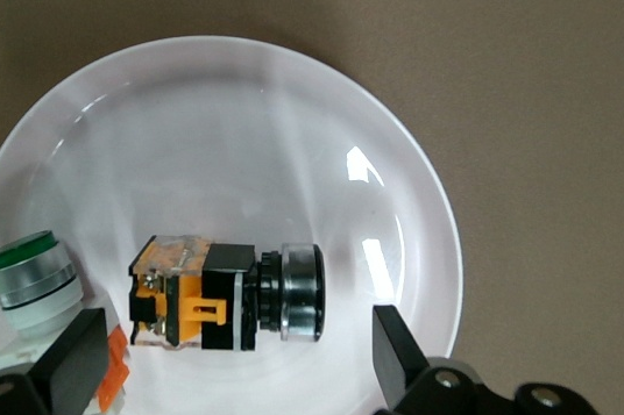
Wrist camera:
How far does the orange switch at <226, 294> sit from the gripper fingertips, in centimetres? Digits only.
1.9

